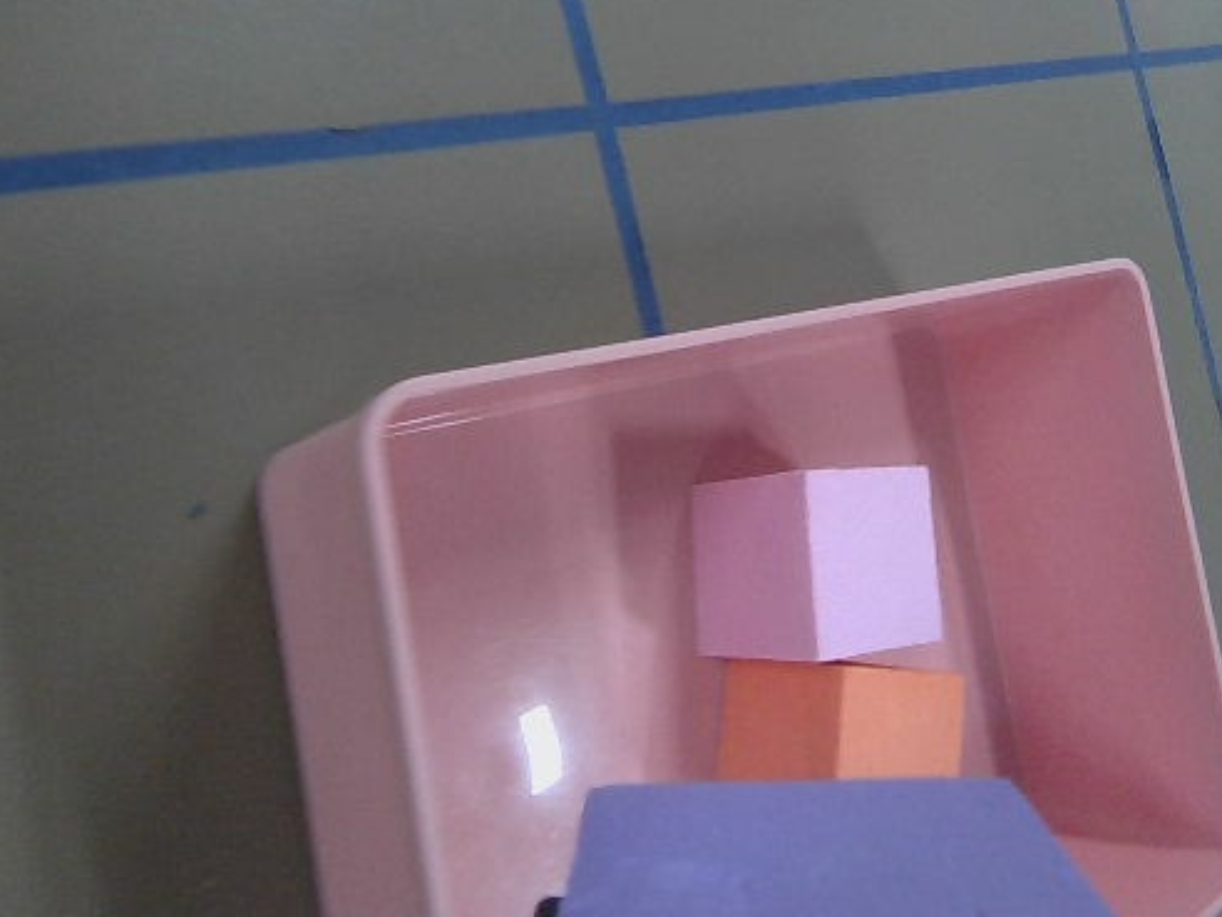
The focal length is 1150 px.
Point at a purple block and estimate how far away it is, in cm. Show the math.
Pixel: (818, 848)
Opposite edges: (579, 848), (1061, 848)
Apparent span = 1061 - 579 = 482 px
Real span ~ 5.0 cm
Distance from the camera = focal length * real span / apparent span = 1150 * 5.0 / 482 = 11.9 cm
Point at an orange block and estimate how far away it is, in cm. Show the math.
Pixel: (796, 719)
Opposite edges: (724, 720), (962, 720)
Apparent span = 962 - 724 = 238 px
Real span ~ 8.0 cm
Distance from the camera = focal length * real span / apparent span = 1150 * 8.0 / 238 = 38.7 cm
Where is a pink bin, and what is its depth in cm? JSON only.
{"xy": [480, 562], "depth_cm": 34.8}
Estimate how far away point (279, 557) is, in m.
0.304
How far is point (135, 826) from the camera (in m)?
0.281
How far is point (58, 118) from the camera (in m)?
0.299
